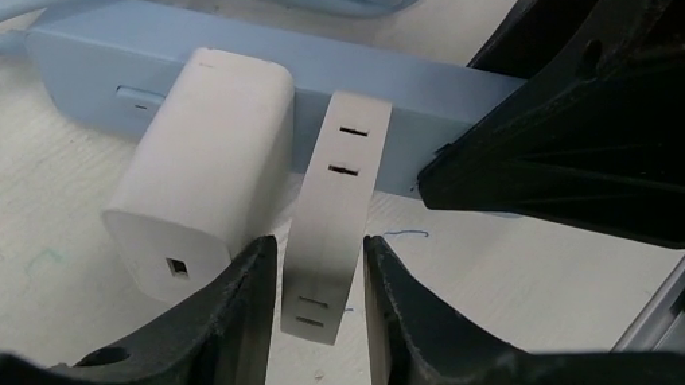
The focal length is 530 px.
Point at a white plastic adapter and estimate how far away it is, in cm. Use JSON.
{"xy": [197, 193], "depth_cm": 12.0}
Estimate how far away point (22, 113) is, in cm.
19.5
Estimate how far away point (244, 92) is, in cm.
14.0
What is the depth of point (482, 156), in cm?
14.8
